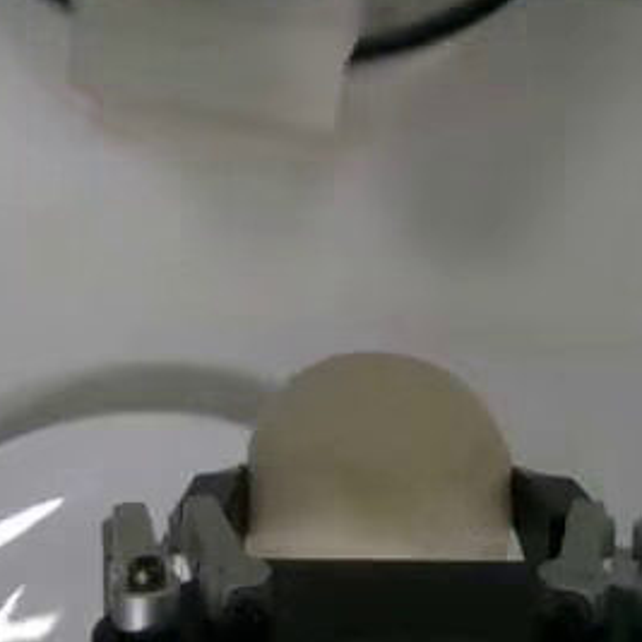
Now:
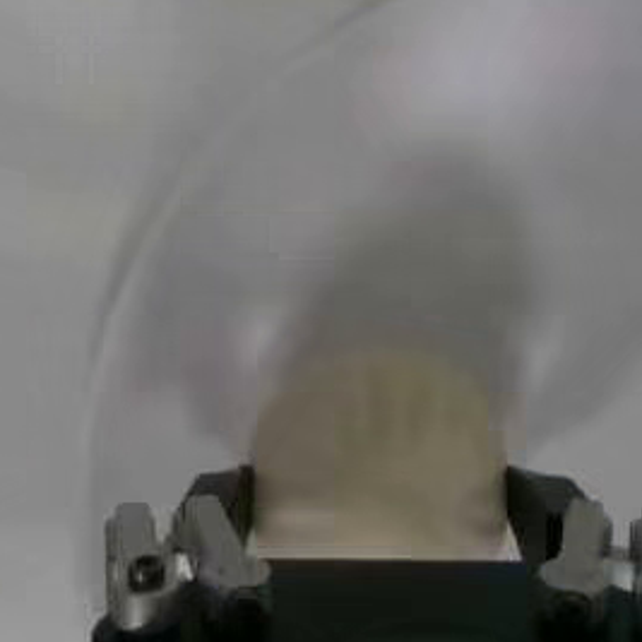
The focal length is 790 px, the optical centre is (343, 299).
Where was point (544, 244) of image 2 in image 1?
[83, 594]
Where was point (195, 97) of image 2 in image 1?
out of view
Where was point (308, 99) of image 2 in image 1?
out of view
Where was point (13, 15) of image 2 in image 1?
out of view
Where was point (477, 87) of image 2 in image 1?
[31, 505]
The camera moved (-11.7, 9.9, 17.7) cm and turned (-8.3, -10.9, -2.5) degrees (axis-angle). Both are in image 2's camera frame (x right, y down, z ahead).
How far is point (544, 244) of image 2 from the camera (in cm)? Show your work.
Same point in image 1: (83, 594)
Lens distortion: small
Corrected for the turn = (83, 594) rotated by (8.3, 10.9, 2.5) degrees = (240, 452)
Shift in x = 240 − 544 = -304 px
Pixels from centre = 240 − 343 = -103 px
Depth = (focal length × move right − pixels from centre × move ahead) ÷ shift = (790 × (-11.7) − (-103) × 17.7) ÷ (-304) = (-9243 − (-1823.1)) ÷ (-304) = -7419.9 ÷ (-304) = 24.4 cm
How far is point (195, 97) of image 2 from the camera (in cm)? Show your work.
Same point in image 1: out of view, so can't triangulate
Depth ≈ 25.0 cm
